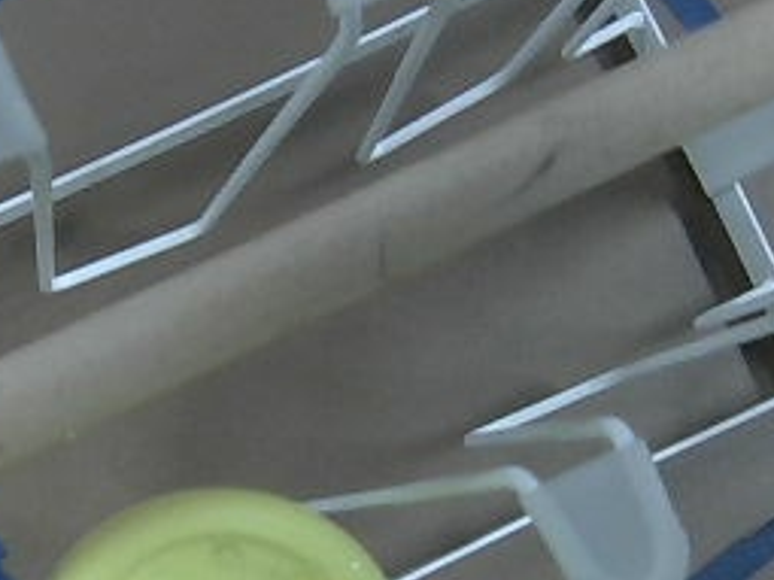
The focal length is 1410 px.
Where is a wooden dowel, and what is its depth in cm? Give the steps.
Pixel: (429, 211)
Edges: (453, 147), (493, 232)
Apparent size = sqrt((493 - 453)**2 + (232 - 147)**2) = 94 px
True size ~ 1.3 cm
Depth = focal length * true size / apparent size = 1410 * 1.3 / 94 = 19.5 cm
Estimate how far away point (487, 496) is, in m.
0.362
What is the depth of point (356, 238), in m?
0.186
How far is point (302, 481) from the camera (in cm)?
35.9
